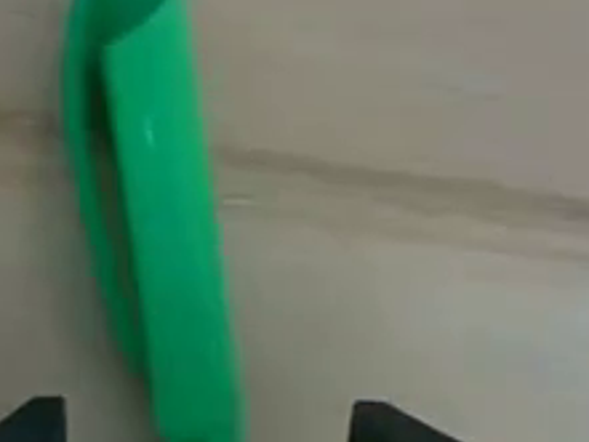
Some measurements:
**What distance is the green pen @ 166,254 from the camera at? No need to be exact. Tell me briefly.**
Its depth is about 0.11 meters.

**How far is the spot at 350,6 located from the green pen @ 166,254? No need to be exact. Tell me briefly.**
Roughly 0.04 meters.

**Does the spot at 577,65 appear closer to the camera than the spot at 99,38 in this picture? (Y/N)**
N.

